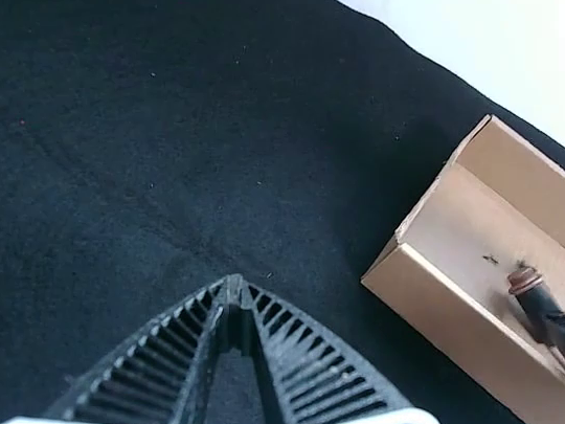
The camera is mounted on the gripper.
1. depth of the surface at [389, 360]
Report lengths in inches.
8.6 inches
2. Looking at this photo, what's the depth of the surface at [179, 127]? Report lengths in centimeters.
25.7 centimeters
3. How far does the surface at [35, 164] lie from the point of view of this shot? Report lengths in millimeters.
213 millimeters
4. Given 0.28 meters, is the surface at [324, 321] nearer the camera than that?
yes
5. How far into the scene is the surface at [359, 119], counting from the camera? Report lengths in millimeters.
319 millimeters
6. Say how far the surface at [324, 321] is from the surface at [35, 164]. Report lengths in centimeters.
14.9 centimeters
